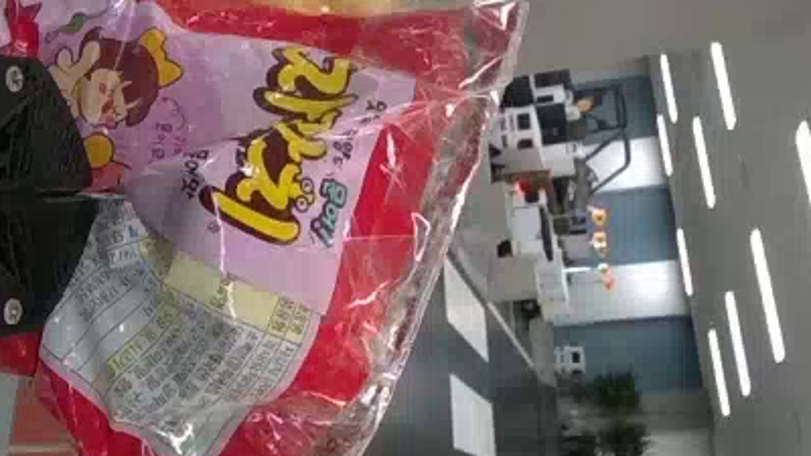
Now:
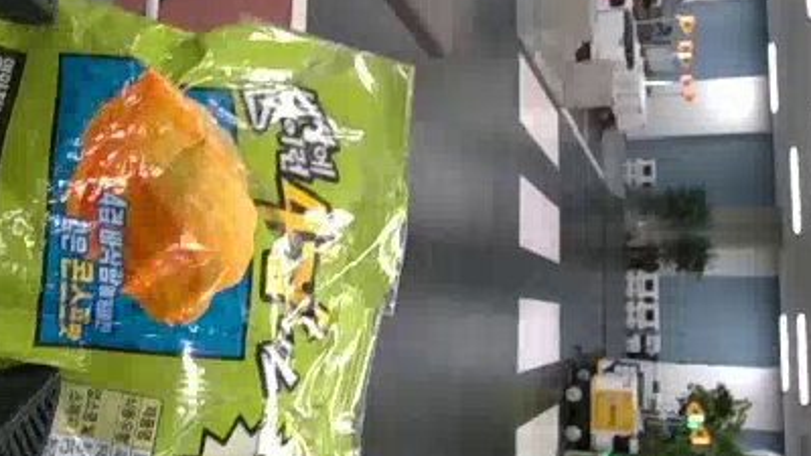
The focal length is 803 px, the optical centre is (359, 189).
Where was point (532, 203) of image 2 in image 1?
[464, 402]
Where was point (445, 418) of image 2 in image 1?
out of view
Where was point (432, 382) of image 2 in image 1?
out of view
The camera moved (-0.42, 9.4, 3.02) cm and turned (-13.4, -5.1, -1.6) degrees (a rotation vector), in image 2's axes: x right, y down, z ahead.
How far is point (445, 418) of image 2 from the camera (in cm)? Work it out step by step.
Same point in image 1: out of view, so can't triangulate
Depth by eye ≈ 402.0 cm
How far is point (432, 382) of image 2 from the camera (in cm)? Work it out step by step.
Same point in image 1: out of view, so can't triangulate
Depth by eye ≈ 388.3 cm
